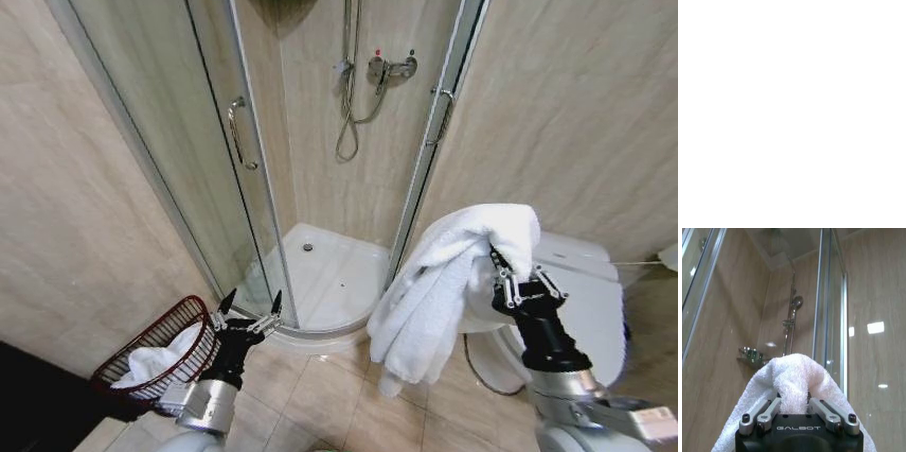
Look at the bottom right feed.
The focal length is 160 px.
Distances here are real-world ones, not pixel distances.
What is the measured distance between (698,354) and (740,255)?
2.554 feet

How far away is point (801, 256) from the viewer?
1.616 metres

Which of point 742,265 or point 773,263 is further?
point 773,263

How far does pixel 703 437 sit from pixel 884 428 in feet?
3.660

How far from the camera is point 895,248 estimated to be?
1210 millimetres

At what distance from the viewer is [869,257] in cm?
128.7

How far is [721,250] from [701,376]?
2.471ft

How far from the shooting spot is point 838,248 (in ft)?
3.774

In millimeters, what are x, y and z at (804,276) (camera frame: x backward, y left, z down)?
(-1533, -97, -455)

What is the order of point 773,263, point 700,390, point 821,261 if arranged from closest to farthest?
point 821,261 < point 700,390 < point 773,263

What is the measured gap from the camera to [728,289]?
129.0 centimetres

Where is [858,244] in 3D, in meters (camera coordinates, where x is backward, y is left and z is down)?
(-1.383, -0.542, -0.603)

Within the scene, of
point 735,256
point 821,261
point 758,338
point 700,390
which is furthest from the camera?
point 758,338

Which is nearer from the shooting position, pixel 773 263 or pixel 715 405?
pixel 715 405

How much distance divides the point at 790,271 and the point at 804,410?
1603 mm

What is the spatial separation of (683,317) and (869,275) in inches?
48.29

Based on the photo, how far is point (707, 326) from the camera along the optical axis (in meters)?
1.109

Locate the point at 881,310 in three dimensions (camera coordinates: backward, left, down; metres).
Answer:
(-1.104, -0.590, -0.151)

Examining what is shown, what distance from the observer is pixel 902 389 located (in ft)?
2.943

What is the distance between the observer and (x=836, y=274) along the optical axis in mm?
1172

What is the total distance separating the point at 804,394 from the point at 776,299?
1.495 metres

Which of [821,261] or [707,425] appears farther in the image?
[707,425]

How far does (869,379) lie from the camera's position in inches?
39.23
